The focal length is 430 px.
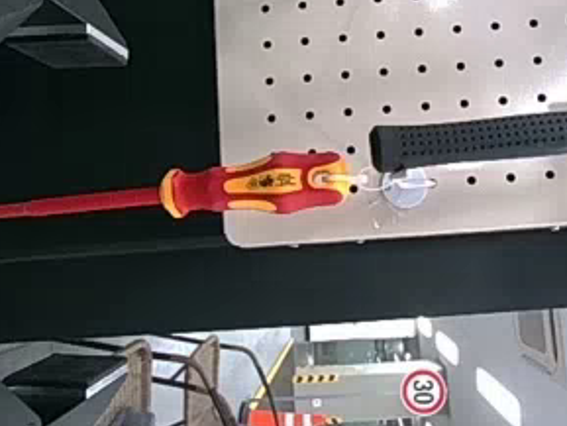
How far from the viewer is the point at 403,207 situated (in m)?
0.309

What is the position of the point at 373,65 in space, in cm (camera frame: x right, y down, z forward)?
(6.9, -11.3, 31.9)

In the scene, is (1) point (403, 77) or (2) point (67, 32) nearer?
(2) point (67, 32)

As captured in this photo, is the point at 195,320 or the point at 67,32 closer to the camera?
the point at 67,32

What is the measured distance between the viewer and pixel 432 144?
215 mm

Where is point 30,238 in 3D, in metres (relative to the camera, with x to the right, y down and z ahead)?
(-0.207, 0.021, 0.374)

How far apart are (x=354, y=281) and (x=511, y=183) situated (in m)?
0.143

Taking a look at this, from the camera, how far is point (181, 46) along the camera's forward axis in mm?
368

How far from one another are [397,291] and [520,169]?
0.134m

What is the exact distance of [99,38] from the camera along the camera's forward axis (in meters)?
0.130

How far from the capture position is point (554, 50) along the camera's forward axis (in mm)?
301

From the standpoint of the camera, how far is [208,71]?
36.3 cm

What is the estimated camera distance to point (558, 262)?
0.322 m

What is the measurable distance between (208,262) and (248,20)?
7.69 inches

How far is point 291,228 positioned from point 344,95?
0.358ft

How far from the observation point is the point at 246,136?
12.94 inches

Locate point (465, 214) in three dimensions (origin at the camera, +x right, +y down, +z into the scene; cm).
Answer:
(13.6, 0.1, 30.4)

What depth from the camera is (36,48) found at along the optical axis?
0.433 feet

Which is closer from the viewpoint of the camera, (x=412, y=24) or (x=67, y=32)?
(x=67, y=32)

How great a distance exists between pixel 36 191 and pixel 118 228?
0.078 meters

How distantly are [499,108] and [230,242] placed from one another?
227 millimetres
